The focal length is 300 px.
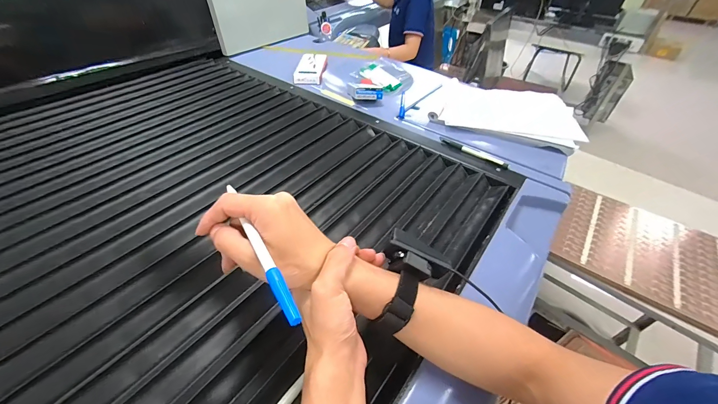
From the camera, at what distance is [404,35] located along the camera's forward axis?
1.518 metres

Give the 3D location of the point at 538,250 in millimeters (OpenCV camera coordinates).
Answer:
(278, 76, 468)

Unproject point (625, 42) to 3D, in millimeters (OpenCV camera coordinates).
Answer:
(1623, -968, 1833)

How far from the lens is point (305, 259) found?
267 mm

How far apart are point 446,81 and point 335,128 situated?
1.177 ft

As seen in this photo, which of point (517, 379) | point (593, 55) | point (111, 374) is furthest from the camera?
point (593, 55)

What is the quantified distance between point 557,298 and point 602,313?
16.1 centimetres

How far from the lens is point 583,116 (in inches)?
88.54

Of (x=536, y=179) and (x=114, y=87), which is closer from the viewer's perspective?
(x=536, y=179)

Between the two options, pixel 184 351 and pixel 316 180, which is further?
pixel 316 180

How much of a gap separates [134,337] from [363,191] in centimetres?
37.0

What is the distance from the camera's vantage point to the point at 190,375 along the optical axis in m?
0.327

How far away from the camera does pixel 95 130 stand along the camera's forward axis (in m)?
0.675

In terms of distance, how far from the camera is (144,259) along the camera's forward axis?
0.395m

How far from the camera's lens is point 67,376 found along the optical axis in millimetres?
307

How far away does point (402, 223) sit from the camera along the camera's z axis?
19.20 inches

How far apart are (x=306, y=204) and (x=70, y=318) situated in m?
0.311

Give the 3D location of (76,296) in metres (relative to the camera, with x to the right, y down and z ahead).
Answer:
(-0.329, 0.110, 0.352)

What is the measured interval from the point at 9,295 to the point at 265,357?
30.2 centimetres

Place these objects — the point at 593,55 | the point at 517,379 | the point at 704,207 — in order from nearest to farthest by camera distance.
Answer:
the point at 517,379 → the point at 704,207 → the point at 593,55

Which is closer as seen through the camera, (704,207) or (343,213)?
(343,213)

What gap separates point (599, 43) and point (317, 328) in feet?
8.566

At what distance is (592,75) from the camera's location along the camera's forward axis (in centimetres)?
202.1
